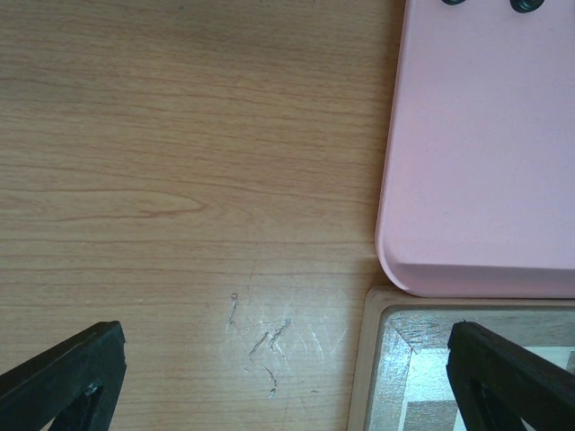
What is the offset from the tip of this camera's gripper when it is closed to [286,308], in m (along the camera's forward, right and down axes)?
(0.098, 0.000, 0.016)

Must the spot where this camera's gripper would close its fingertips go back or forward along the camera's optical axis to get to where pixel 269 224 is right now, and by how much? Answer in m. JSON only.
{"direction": "forward", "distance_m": 0.085}

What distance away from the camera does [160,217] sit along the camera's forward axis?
0.173m

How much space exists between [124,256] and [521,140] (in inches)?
8.43

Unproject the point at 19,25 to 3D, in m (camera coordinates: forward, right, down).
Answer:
(0.146, -0.111, -0.081)

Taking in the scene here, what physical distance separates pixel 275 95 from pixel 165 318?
0.417 feet

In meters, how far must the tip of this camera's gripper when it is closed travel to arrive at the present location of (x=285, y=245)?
0.091

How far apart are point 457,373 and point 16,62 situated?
201 mm

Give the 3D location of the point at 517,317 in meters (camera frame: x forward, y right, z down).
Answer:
(0.183, 0.123, 0.053)

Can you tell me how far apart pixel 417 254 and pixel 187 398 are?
0.153m

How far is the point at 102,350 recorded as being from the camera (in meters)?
0.084

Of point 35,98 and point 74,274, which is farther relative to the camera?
point 74,274

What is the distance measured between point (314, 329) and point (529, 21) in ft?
0.626

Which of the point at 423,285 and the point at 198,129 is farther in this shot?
the point at 423,285

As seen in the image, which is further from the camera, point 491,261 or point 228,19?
point 491,261

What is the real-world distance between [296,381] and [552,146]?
192 mm

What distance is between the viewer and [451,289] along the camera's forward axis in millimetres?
188

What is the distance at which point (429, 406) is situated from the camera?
0.190 metres

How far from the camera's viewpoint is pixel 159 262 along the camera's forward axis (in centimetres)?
17.8

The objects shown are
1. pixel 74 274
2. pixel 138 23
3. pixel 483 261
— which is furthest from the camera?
pixel 483 261

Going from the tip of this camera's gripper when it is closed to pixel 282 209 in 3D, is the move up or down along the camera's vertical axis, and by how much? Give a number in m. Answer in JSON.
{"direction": "up", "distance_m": 0.038}

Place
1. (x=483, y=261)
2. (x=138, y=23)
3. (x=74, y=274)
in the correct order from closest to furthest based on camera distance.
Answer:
(x=138, y=23) < (x=74, y=274) < (x=483, y=261)

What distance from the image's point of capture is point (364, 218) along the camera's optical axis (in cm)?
18.6

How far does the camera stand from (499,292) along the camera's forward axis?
191 mm

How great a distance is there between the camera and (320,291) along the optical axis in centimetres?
19.3

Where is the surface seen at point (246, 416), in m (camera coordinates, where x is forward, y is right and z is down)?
(0.207, -0.022, 0.118)

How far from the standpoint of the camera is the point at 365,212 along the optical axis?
0.185m
